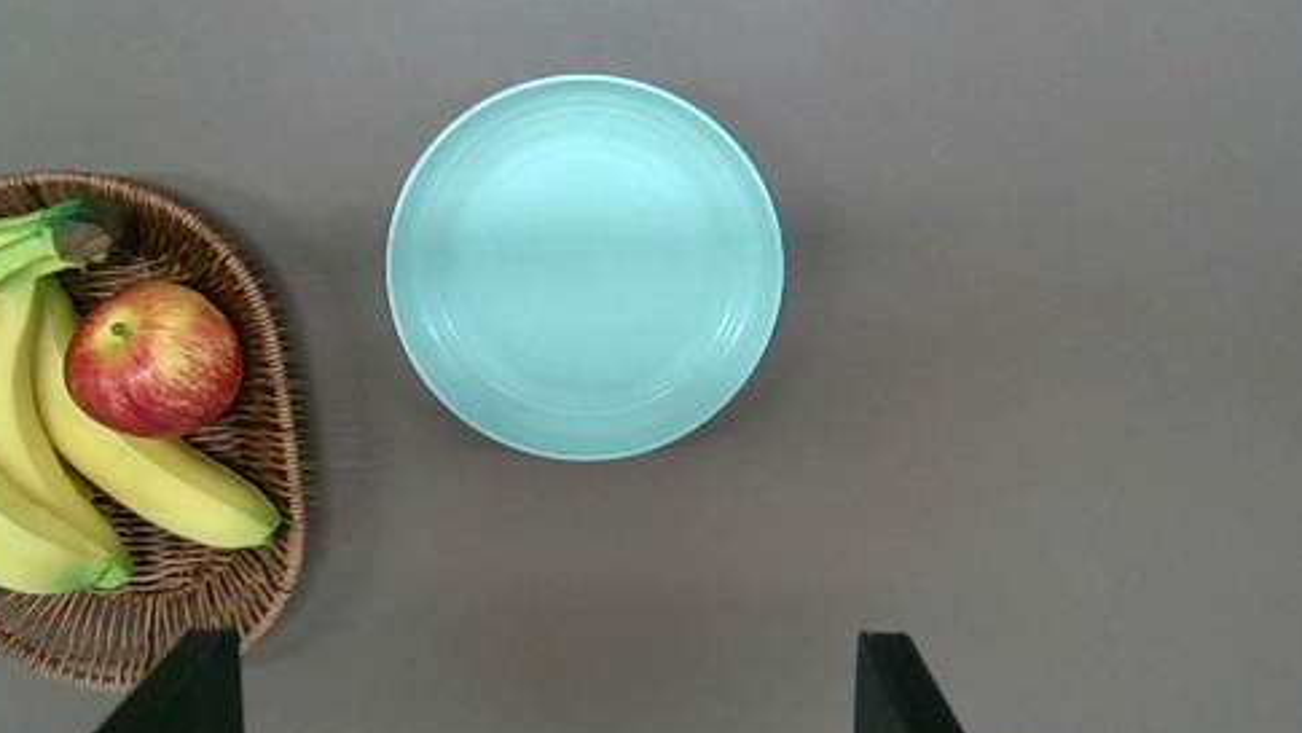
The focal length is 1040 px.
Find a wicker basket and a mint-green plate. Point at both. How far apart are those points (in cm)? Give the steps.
Wicker basket: at (264, 575), depth ≈ 55.4 cm
Mint-green plate: at (586, 269), depth ≈ 53.9 cm
Offset in the image plane ≈ 23.8 cm
Depth offset = 55.4 − 53.9 = 1.5 cm
Distance = √(offset in the image plane² + depth offset²) = √(23.8² + 1.5²) = 23.8 cm
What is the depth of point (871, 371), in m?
0.556
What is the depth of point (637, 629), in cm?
58.5
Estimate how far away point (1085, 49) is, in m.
0.522
